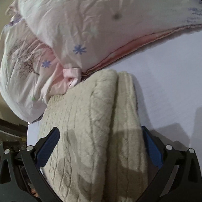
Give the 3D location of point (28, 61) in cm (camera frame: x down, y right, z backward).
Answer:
(-12.3, -21.8, -20.7)

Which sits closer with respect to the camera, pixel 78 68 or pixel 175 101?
pixel 175 101

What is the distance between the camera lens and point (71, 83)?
228 millimetres

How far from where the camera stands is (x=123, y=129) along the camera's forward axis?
0.104 metres

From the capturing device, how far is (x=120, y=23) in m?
0.119

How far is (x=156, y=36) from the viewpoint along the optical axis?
0.415 ft

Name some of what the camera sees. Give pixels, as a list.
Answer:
- sweater (93, 132)

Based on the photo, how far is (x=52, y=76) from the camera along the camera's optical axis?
0.244 m

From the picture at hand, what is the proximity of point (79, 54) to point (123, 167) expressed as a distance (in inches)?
8.19

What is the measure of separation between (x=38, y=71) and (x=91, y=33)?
0.197 metres

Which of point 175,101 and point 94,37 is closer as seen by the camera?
point 175,101

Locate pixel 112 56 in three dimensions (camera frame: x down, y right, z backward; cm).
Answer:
(-9.1, 2.4, -17.8)

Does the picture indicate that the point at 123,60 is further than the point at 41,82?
No

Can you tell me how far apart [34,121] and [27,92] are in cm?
20.9

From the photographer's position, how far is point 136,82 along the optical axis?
0.137 meters

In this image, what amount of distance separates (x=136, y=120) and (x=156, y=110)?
3.1 centimetres

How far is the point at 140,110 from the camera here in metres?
0.121

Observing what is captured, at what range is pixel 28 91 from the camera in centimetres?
26.4
